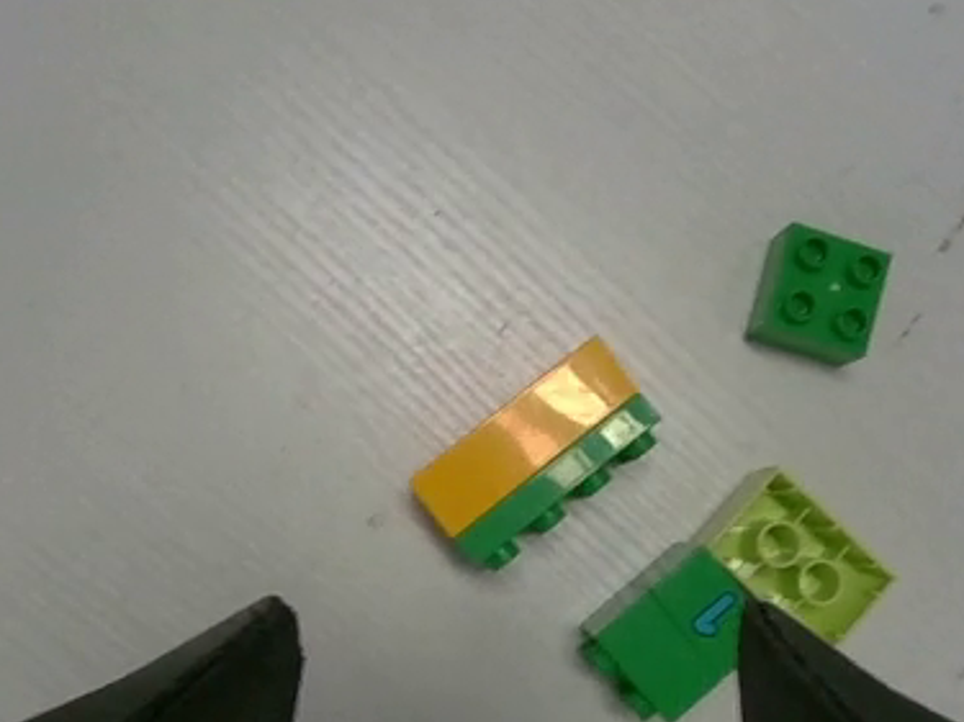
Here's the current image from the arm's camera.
If the hand sits mid-frame, which side of it, left or right, has less room to spare because of the small dark green brick @ (816, 294)? -> right
If someone looks at this photo as it is, which side, right or left, should they search for the small dark green brick @ (816, 294)? -> right
